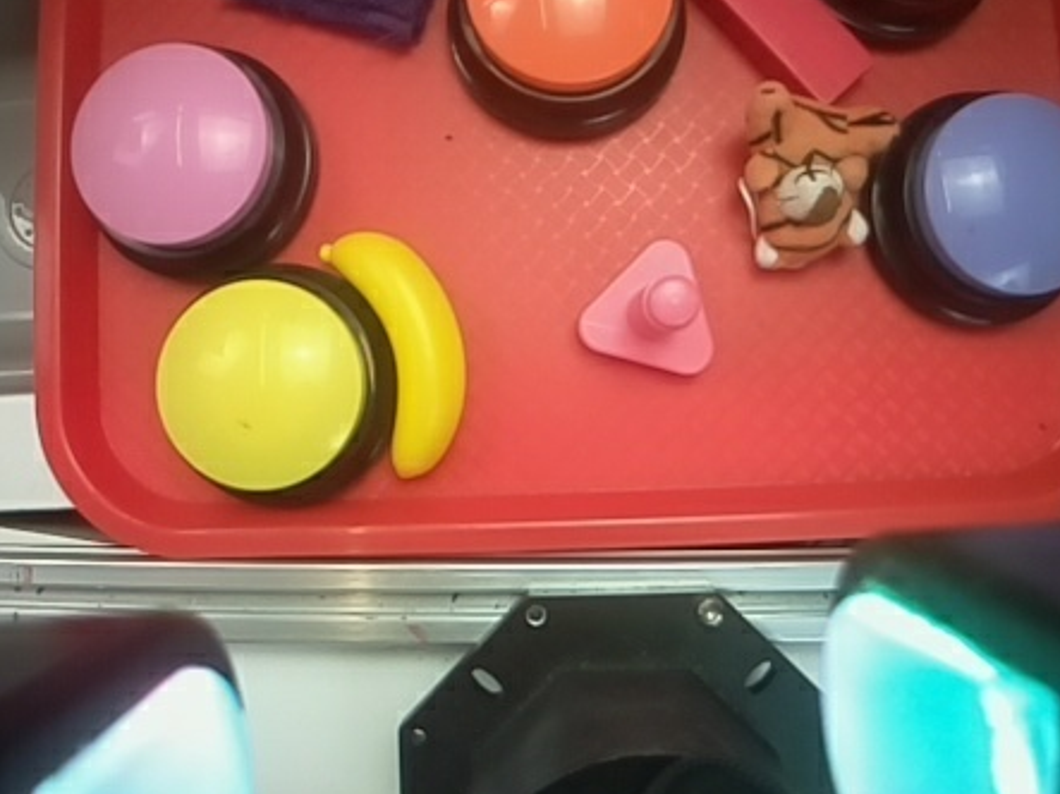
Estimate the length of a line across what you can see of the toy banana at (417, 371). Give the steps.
Actual span ≈ 8.2 cm
Opposite edges: (370, 232), (446, 453)
Apparent span = √((446 - 370)² + (453 - 232)²) = 234 px
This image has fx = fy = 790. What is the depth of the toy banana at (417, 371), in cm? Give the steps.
Distance from the camera = focal length · actual span / apparent span = 790 · 8.2 / 234 = 27.7 cm
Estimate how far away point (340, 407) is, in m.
0.260
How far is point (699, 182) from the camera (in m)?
0.295
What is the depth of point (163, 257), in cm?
27.2
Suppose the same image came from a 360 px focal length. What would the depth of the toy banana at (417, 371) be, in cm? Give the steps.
Distance from the camera = focal length · actual span / apparent span = 360 · 8.2 / 234 = 12.6 cm
